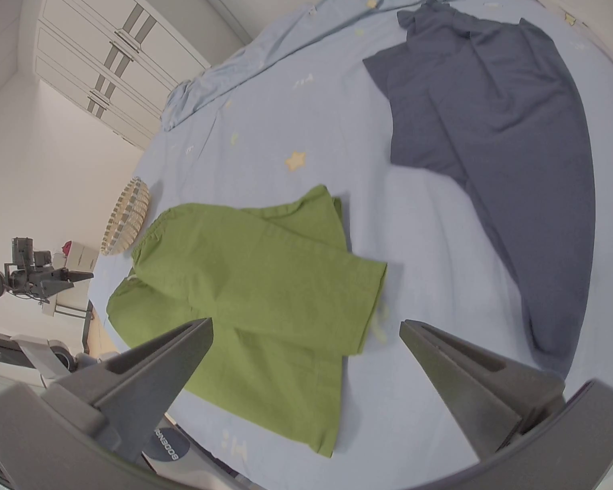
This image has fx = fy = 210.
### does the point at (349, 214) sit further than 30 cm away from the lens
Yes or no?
No.

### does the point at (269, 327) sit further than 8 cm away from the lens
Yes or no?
Yes.

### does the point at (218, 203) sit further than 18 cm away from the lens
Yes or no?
Yes.

